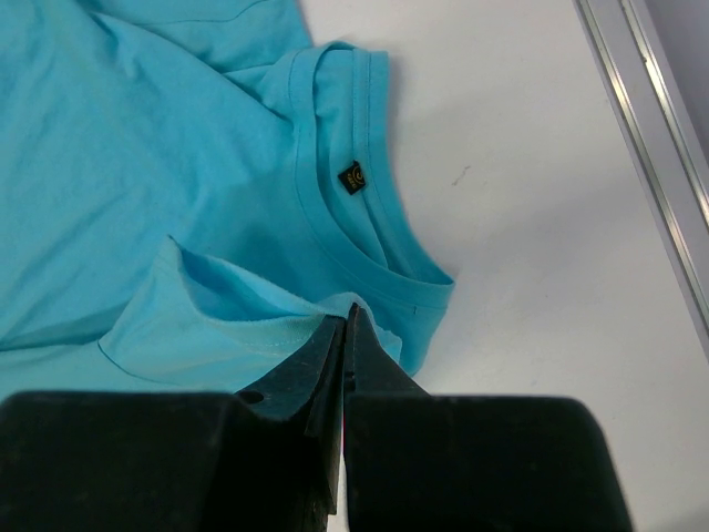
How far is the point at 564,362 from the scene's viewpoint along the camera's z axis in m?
0.322

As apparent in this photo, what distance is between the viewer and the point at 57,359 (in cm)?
30.6

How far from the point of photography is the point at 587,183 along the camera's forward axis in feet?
1.033

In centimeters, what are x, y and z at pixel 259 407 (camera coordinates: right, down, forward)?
(-1.7, 2.3, 6.9)

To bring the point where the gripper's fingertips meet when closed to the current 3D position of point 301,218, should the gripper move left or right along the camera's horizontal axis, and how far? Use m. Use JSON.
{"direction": "left", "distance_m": 0.038}

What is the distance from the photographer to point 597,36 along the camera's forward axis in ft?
1.048

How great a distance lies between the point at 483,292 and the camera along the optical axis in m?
0.317

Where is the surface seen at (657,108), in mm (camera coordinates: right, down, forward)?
(224, -119, 328)

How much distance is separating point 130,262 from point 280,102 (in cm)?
15.4

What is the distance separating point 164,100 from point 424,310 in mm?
225

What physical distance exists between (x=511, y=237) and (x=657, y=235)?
0.110m

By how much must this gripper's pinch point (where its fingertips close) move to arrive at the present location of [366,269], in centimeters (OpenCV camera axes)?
(0.7, -1.4, 15.1)

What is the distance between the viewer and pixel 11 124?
29.8 centimetres

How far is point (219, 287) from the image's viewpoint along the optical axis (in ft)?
0.757

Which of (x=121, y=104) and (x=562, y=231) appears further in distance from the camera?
(x=562, y=231)

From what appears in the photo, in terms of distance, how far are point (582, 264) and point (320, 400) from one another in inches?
11.65

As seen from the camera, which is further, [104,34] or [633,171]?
[633,171]

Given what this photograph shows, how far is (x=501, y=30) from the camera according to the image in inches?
12.08

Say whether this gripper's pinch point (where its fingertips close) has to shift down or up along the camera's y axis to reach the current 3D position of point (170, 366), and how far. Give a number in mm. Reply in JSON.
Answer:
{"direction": "down", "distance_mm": 46}

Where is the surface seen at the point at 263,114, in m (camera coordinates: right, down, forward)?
(-0.067, -0.100, 0.291)

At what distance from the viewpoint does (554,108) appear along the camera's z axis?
31.1cm

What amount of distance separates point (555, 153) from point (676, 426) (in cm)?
22.7

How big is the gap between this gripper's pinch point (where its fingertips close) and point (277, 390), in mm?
71

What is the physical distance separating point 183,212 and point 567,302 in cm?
28.5
